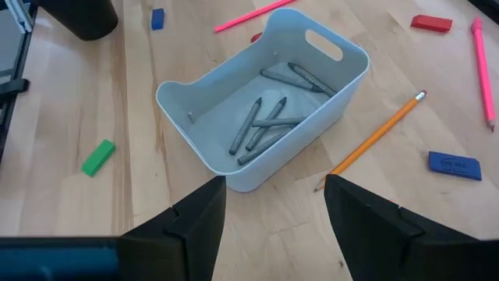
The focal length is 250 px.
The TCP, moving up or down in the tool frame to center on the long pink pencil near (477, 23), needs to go 88 millimeters up.
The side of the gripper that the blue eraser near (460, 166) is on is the right.
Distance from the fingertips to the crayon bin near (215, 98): 241 millimeters.
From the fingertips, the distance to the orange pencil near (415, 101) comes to 279 millimeters.
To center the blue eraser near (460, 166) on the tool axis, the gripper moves 208 millimeters right and 60 millimeters down.
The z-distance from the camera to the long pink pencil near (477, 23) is 347 millimeters.
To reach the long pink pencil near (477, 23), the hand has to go right.
